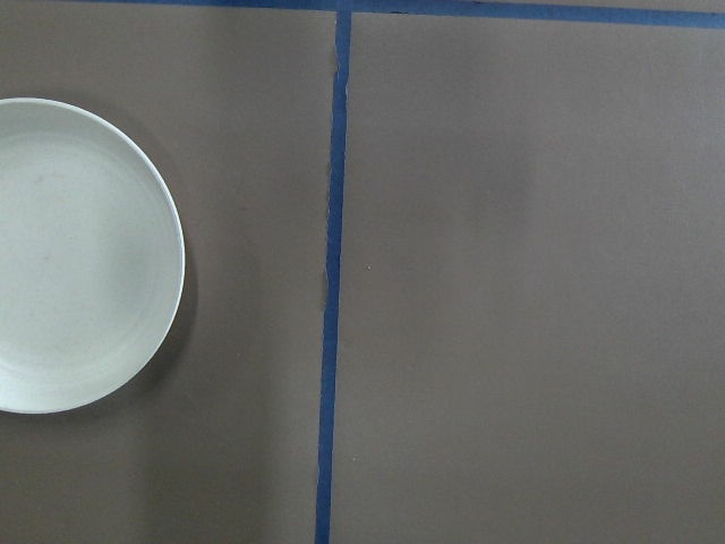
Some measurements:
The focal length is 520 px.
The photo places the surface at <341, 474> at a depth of 36.7 centimeters.
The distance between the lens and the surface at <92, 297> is 35.9 centimeters.
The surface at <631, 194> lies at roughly 35.3 centimeters from the camera.
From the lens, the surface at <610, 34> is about 34.6 centimeters away.
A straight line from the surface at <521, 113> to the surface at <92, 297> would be 31.7 centimeters long.
